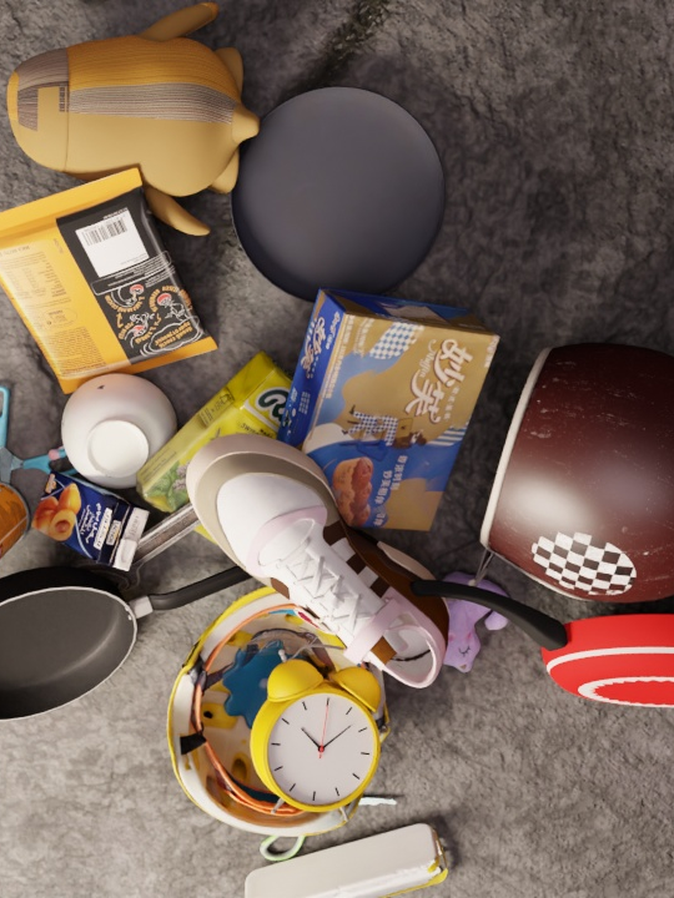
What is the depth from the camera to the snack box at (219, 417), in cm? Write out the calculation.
Edge pixels: (152, 507), (287, 374)
Actual size parallel to the image plane ≈ 18.0 cm
Apparent size = √((287 - 152)² + (507 - 374)²) = 190 px
Focal length ≈ 1150 px
Distance from the camera = focal length × actual size / apparent size = 1150 × 18.0 / 190 = 108.9 cm
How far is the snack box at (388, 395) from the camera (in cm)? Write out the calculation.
Edge pixels: (418, 301), (349, 525)
Actual size parallel to the image plane ≈ 21.1 cm
Apparent size = √((418 - 349)² + (525 - 301)²) = 234 px
Distance from the camera = focal length × actual size / apparent size = 1150 × 21.1 / 234 = 103.7 cm
